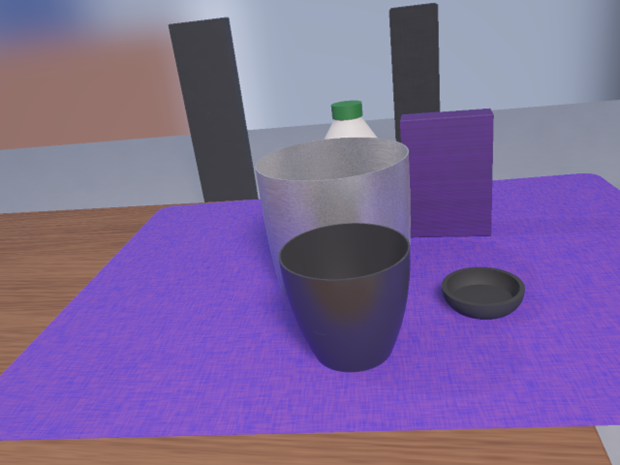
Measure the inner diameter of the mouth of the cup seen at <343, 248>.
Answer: 8.2 cm
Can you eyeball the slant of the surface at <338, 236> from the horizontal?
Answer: 88°
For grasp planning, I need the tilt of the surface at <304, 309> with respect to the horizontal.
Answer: 83°
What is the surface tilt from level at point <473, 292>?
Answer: 0°
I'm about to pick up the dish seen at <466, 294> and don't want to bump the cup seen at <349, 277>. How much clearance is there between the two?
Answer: 4.5 cm
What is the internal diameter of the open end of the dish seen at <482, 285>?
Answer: 5.2 cm
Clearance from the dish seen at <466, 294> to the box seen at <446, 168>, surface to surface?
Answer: 9.0 cm
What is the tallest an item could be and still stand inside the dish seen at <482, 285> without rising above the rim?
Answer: 1.2 cm
